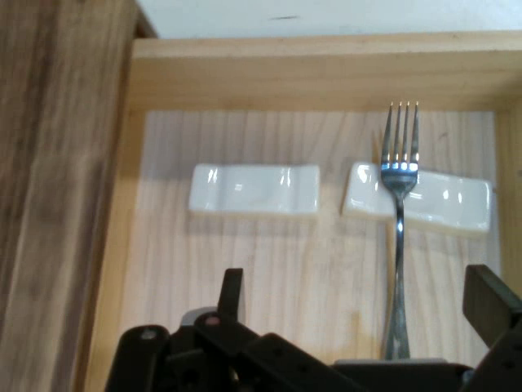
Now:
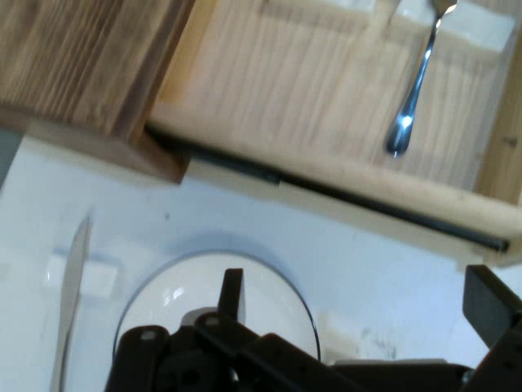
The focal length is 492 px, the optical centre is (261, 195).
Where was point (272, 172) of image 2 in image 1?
out of view
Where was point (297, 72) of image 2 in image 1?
[249, 299]
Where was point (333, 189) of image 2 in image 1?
out of view
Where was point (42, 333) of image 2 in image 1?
out of view
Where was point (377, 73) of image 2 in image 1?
[345, 280]
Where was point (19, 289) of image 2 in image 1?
out of view
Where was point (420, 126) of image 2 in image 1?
[417, 336]
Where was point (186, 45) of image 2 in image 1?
[106, 296]
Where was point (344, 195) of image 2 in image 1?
out of view
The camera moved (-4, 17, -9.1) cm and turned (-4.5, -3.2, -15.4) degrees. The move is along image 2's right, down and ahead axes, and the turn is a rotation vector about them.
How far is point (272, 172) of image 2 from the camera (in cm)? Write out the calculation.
Match in image 1: out of view, so can't triangulate
Depth by eye ~ 41.7 cm
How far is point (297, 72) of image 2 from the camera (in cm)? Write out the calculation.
Match in image 1: (249, 299)
Lens distortion: small
Without the rotation = (249, 299) rotated by (4.5, 3.2, 15.4) degrees = (254, 256)
Shift in y = 256 - 72 = 184 px
Pixels from centre = 256 - 195 = 61 px
Depth = (focal length * move down - pixels from centre * move ahead) / shift = (492 * 17 - 61 * (-9.1)) / 184 = (8364 - (-555.1)) / 184 = 8919.1 / 184 = 48.5 cm
